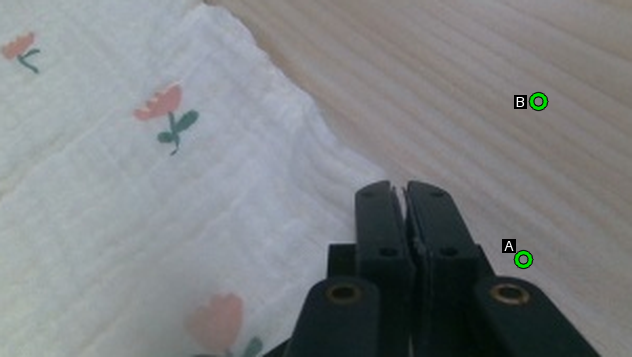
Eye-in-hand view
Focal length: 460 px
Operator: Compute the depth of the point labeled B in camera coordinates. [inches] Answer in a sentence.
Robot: I'd say 4.8 inches.
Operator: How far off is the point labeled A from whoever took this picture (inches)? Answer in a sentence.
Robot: The camera is 4.0 inches from the point labeled A.
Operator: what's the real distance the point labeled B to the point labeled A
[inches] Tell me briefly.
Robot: Roughly 1.8 inches.
